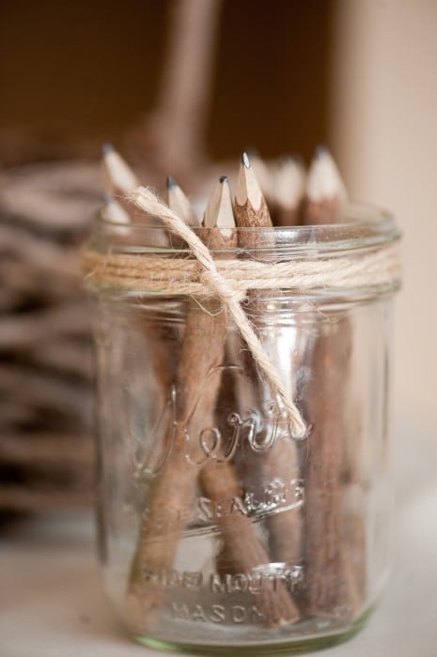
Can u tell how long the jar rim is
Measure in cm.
8.6
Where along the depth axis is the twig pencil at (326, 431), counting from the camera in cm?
36.8
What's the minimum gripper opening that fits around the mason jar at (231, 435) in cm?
8.0
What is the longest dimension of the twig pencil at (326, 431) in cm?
13.0
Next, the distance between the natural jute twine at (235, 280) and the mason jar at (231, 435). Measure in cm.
4.4
